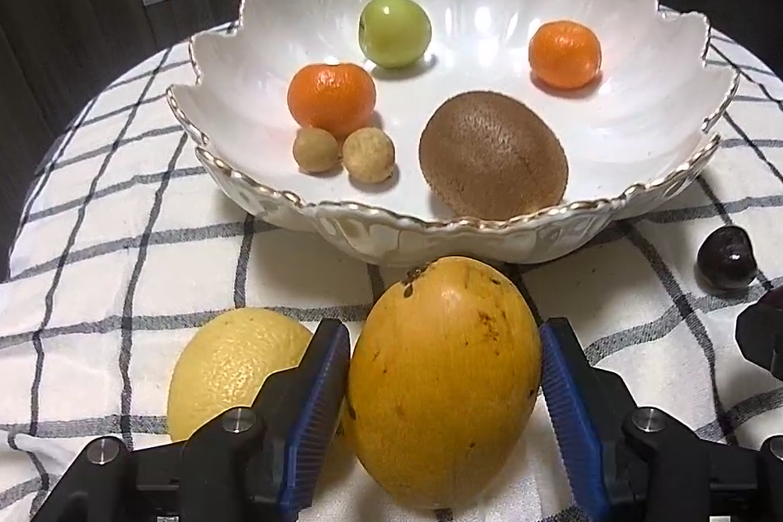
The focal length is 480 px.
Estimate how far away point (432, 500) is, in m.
0.112
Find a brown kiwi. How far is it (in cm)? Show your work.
Position in the image: (489, 158)
Edge pixels: (422, 172), (555, 137)
Span in pixels = sqrt((555 - 422)^2 + (172 - 137)^2) = 138 px
Physical span: about 5.7 cm
Depth = focal length * physical span / span in pixels = 480 * 5.7 / 138 = 19.8 cm
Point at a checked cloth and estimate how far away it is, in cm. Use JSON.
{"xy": [129, 249], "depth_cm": 21.6}
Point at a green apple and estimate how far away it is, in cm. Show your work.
Position in the image: (393, 30)
Edge pixels: (358, 31), (431, 31)
Span in pixels = 431 - 358 = 73 px
Physical span: about 4.6 cm
Depth = focal length * physical span / span in pixels = 480 * 4.6 / 73 = 30.2 cm
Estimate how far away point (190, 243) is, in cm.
21.9
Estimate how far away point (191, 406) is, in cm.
11.4
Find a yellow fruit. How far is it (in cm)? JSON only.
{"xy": [446, 358], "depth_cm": 10.0}
